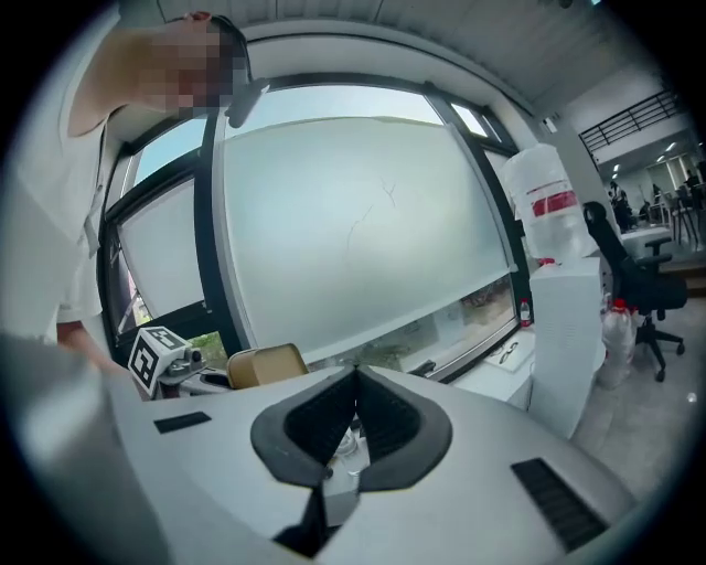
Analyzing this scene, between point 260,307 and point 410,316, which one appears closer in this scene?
point 260,307

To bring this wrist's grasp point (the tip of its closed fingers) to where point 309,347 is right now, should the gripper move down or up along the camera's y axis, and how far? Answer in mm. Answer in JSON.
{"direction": "down", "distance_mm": 230}

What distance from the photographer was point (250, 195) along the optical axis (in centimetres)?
65.6

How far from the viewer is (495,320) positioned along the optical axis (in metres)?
0.979

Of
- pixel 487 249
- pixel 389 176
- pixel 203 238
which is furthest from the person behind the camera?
pixel 487 249

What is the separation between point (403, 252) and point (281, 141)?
878 millimetres

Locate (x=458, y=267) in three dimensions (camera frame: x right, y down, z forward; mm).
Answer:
(595, -82, 870)

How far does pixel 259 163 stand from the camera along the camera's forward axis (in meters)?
0.665

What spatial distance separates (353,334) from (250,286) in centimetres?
49.6

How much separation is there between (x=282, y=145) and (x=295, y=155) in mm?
104

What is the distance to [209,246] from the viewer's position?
51.8cm

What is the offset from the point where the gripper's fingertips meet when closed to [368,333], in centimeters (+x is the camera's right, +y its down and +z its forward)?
(6.9, 18.3, 62.7)

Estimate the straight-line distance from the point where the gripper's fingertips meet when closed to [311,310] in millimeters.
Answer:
615

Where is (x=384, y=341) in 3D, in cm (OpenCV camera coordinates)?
(14.2, 29.2, 77.9)

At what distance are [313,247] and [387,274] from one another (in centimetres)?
35.8

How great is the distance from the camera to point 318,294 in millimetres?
700

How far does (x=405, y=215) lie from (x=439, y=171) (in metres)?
0.478

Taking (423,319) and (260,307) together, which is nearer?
(260,307)

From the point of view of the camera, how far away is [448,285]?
0.845 meters

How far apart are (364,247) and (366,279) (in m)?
0.148

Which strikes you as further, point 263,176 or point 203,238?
point 263,176

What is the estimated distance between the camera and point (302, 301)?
0.685m

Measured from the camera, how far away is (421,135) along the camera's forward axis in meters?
0.894

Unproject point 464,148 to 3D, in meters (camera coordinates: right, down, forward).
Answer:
(0.866, -1.055, 0.959)

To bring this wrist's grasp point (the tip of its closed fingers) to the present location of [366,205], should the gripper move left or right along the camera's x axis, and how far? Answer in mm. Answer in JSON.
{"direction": "right", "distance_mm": 63}

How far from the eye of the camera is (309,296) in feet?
2.270

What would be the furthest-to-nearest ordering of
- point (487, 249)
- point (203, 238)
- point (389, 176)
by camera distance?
point (487, 249) > point (389, 176) > point (203, 238)
